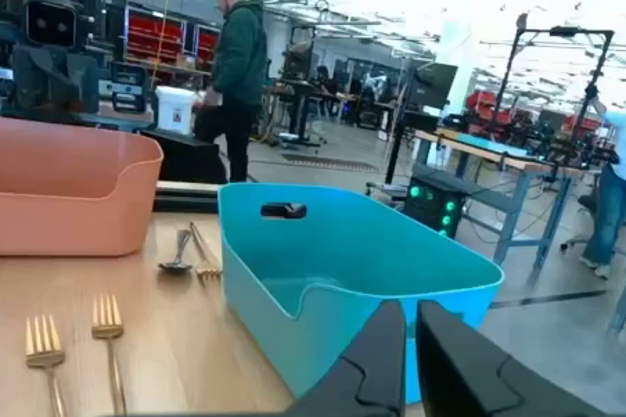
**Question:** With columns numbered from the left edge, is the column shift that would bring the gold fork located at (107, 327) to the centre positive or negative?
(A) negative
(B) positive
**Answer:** B

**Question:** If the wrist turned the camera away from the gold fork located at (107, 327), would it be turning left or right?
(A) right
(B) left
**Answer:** A

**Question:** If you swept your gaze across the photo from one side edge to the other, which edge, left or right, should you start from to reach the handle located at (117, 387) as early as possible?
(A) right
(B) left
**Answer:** B

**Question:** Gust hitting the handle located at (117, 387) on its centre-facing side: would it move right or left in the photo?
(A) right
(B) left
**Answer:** B

